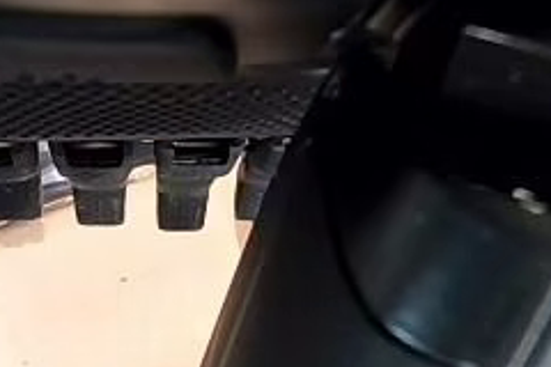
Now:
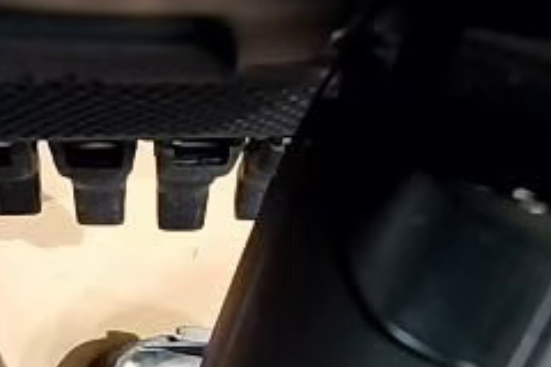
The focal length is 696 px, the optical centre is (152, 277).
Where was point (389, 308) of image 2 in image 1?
on the gripper
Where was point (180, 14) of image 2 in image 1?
on the gripper
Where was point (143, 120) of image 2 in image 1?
on the gripper
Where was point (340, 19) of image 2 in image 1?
on the gripper
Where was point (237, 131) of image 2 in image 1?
on the gripper
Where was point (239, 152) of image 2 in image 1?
on the gripper
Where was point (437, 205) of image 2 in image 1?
on the gripper
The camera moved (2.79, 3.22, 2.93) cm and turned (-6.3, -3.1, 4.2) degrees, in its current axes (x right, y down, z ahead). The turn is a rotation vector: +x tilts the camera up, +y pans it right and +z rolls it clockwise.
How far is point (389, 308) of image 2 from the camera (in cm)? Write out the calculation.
In image 1: it moves with the camera, so can't triangulate
Depth ≈ 5.2 cm
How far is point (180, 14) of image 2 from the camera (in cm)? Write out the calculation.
In image 1: it moves with the camera, so can't triangulate
Depth ≈ 5.6 cm
